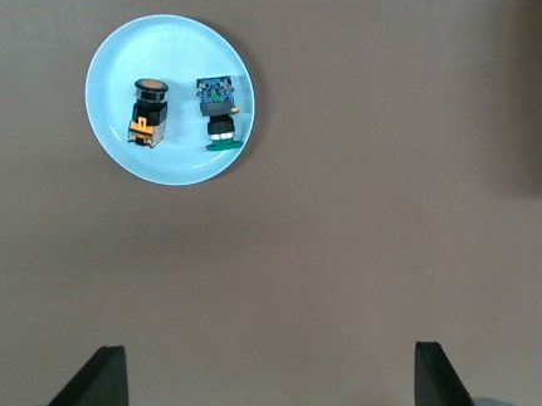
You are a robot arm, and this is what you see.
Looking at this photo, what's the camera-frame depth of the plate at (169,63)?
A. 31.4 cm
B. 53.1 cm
B
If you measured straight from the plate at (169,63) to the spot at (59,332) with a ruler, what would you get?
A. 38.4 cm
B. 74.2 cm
A
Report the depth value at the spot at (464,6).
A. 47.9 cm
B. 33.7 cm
A
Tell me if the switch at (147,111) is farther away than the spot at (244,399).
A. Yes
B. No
B
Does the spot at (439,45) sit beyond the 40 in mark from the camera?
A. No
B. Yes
A
